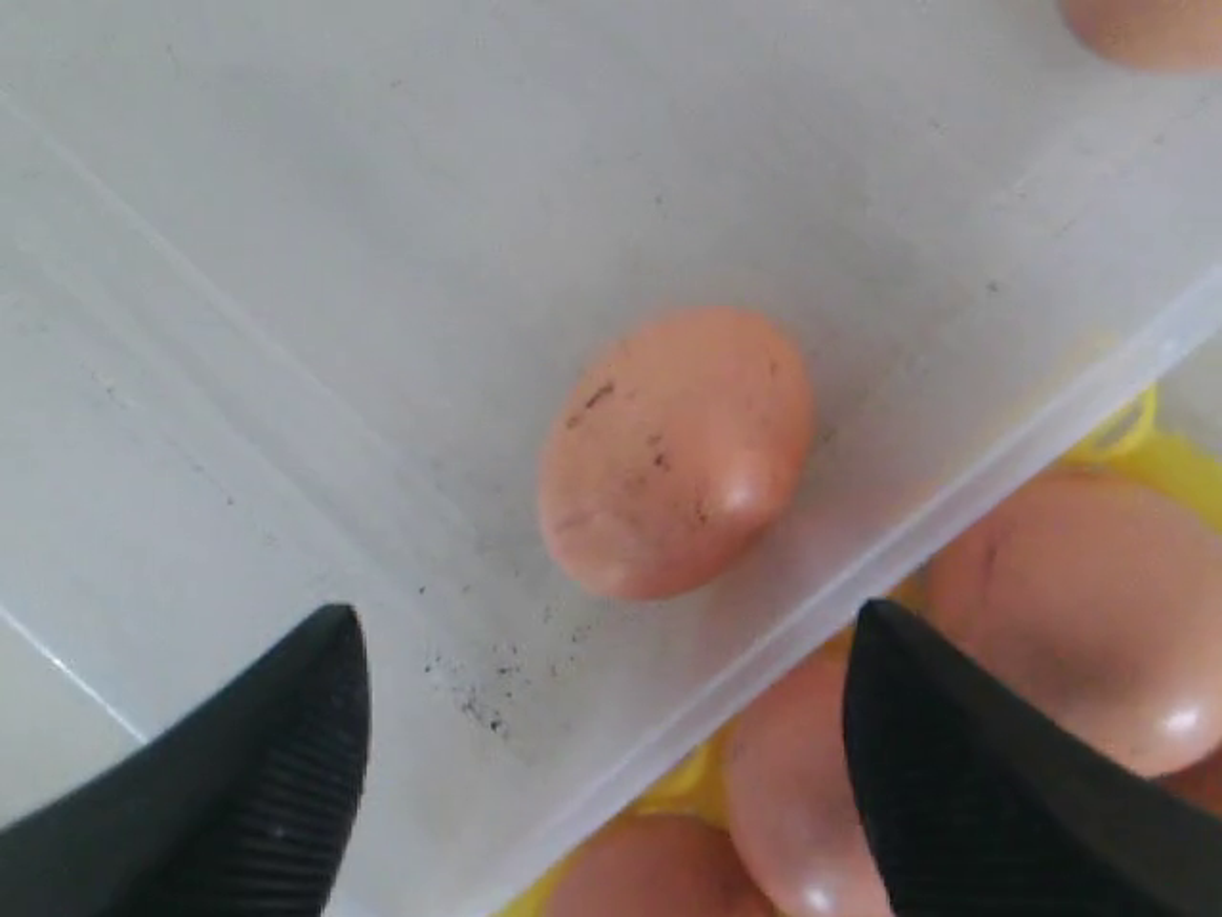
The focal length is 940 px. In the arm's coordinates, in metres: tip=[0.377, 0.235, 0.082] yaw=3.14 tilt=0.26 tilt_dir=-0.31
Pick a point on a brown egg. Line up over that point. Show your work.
Brown egg: pixel (680, 438)
Going straight down, the gripper lands at: (650, 567)
Error right in the image ≈ 0.003 m
Error up in the image ≈ 0.021 m
Image right, in the arm's axes = (cos(yaw), sin(yaw)) = (cos(3.14), sin(3.14)) = (-1.000, 0.002)
Image up, in the arm's axes = (-sin(yaw), cos(yaw)) = (-0.002, -1.000)
Move = error right · image right + error up · image up = 0.003 · (-1.000, 0.002) + 0.021 · (-0.002, -1.000) = (-0.003, -0.021) m
Goal = tip + move = (0.377, 0.235) + (-0.003, -0.021) = (0.374, 0.214) m
Length of the move = √((-0.003)² + (-0.021)²) = 0.021 m
Already lined up (within 0.02 m)? 0.021 ≥ 0.02, so no
